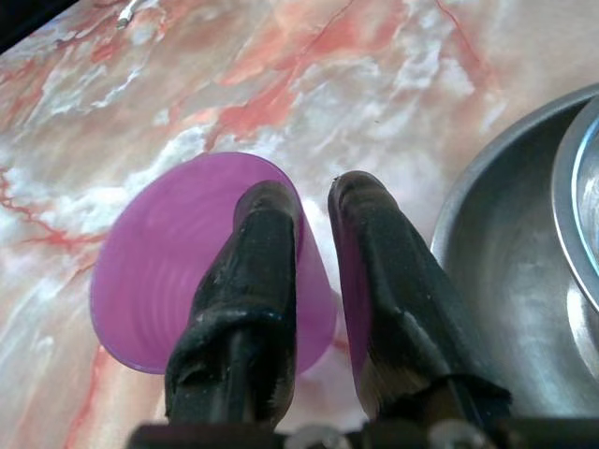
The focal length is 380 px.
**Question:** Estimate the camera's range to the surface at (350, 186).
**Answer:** 9.6 cm

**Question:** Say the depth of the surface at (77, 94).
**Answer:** 42.1 cm

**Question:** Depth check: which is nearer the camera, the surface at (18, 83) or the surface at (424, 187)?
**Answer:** The surface at (424, 187)

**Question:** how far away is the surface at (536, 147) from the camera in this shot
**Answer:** 16.4 cm

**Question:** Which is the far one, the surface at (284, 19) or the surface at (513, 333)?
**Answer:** The surface at (284, 19)

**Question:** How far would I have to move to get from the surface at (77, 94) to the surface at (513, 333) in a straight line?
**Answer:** 47.0 cm

